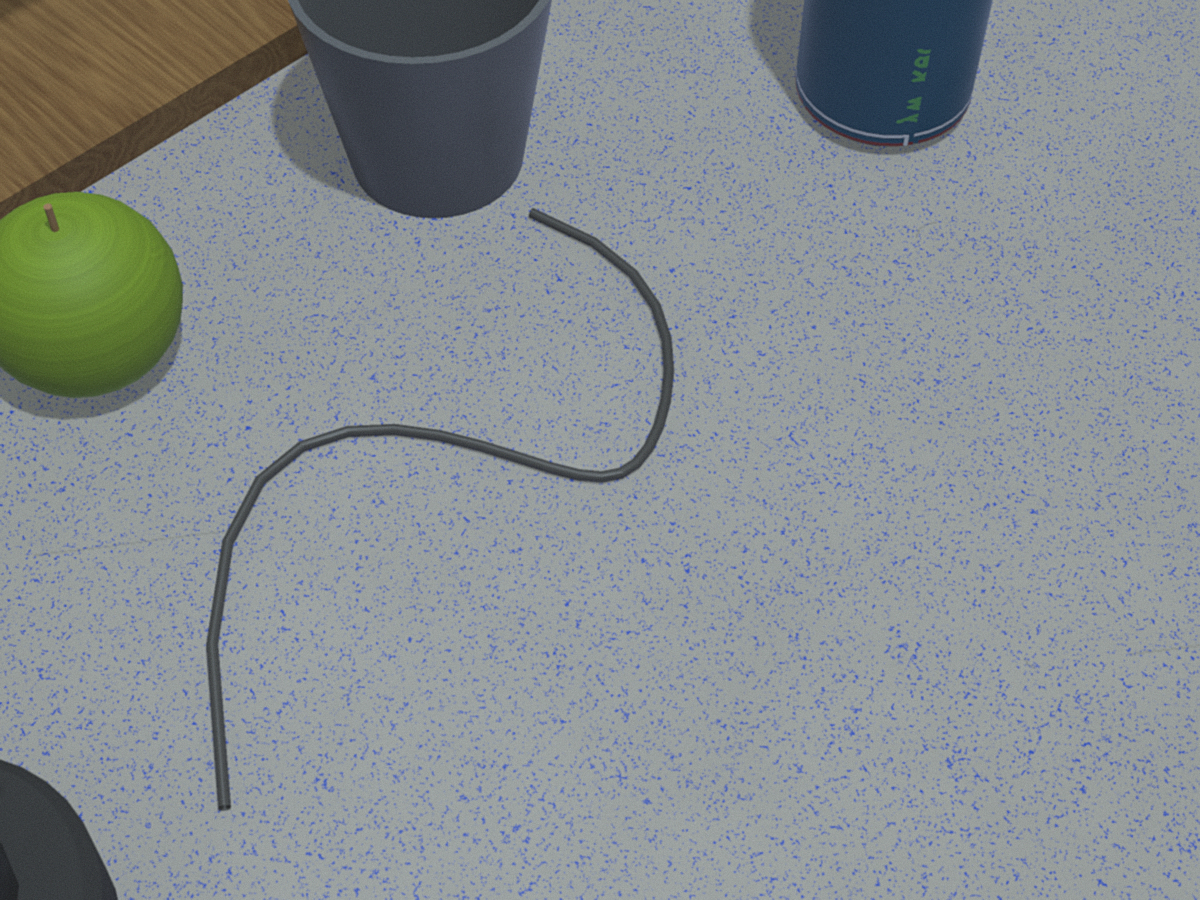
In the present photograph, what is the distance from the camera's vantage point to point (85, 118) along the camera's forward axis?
2.215 feet

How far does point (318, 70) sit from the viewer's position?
2.047 feet

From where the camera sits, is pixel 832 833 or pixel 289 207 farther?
pixel 289 207

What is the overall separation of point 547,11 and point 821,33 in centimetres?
10.5

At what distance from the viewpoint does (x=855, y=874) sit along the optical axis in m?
0.521

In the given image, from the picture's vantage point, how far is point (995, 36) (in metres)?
0.727

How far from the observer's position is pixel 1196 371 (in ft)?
2.060

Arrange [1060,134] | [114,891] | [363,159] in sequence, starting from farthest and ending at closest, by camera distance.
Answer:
[1060,134]
[363,159]
[114,891]

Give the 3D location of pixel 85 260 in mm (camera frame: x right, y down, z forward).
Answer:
(-159, -58, 576)

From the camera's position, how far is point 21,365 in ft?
1.920

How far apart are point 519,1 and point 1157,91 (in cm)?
24.6

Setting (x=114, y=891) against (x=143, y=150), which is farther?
(x=143, y=150)

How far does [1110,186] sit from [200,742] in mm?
376

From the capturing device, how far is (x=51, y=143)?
667mm

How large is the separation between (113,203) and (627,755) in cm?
24.0

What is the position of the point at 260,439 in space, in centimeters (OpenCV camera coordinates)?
(-11.1, -0.3, 61.0)

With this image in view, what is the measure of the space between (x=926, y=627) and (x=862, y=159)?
20.0 cm

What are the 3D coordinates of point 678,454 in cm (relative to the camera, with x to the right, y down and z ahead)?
(2.5, 0.1, 60.7)

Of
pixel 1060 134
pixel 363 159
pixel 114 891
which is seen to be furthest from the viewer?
pixel 1060 134

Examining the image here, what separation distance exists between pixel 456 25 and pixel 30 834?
332 mm

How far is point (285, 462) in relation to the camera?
0.600 m

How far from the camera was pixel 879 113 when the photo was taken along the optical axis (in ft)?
2.198

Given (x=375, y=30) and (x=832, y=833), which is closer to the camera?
(x=832, y=833)
